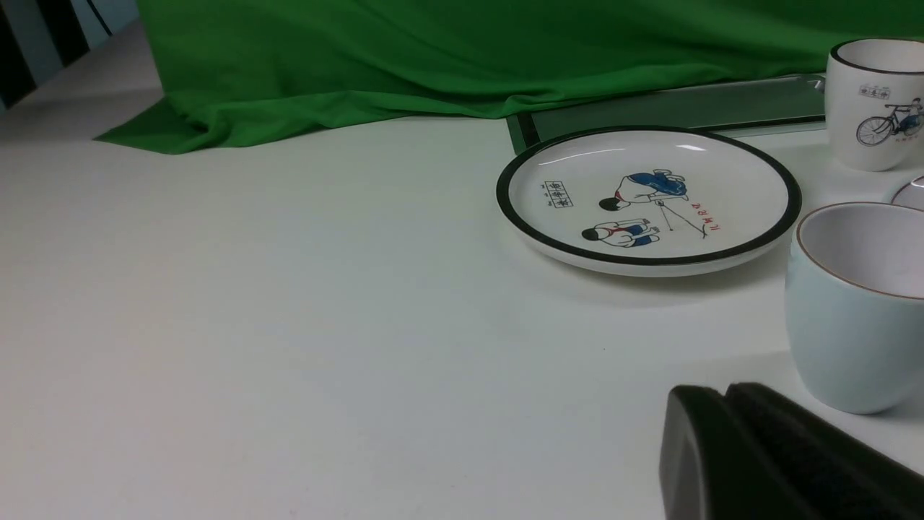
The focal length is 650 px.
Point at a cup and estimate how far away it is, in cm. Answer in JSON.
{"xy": [852, 303], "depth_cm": 25.0}
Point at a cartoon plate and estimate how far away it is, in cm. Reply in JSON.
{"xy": [650, 199], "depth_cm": 44.3}
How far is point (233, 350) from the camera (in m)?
0.360
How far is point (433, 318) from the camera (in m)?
0.367
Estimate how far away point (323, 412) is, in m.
0.315
